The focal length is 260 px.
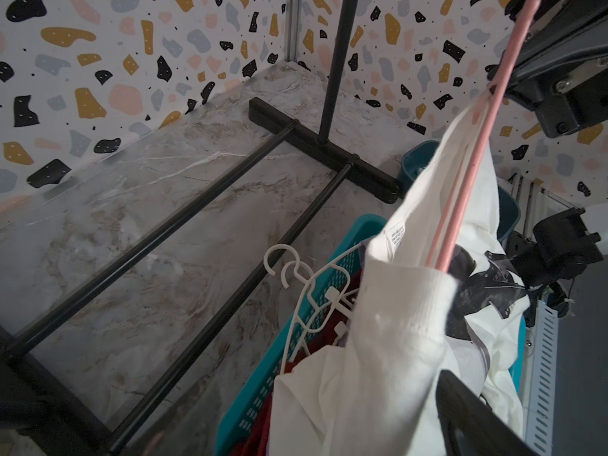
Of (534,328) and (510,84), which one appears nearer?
(510,84)

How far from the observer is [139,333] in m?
0.38

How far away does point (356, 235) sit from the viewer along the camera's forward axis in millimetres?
374

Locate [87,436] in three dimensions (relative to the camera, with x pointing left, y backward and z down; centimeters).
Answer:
(22.7, -29.5, 20.7)

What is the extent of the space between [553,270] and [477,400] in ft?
1.63

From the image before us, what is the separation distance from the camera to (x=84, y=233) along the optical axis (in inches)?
17.65

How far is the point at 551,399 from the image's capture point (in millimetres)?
370

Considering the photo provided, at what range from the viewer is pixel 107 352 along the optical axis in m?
0.36

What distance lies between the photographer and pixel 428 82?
669 mm

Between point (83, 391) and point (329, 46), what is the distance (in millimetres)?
838

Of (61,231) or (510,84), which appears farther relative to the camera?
(61,231)

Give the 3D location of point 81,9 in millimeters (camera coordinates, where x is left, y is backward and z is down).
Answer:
(314, -419, -291)

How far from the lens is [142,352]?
0.36 metres

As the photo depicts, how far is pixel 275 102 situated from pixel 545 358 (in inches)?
29.64

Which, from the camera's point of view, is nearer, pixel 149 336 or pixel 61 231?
pixel 149 336

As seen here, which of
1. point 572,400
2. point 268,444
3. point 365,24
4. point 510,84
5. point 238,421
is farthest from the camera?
point 365,24

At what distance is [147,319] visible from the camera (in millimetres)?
386

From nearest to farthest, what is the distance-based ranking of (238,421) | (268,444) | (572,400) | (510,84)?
(510,84)
(268,444)
(238,421)
(572,400)

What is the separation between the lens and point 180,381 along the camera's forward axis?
34.9 centimetres

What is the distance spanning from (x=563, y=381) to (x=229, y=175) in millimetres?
660

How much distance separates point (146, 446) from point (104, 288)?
20.4 cm

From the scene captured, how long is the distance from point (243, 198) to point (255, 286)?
0.18 m

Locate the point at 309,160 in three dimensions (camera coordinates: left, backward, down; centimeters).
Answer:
(-1.4, -59.2, -14.0)
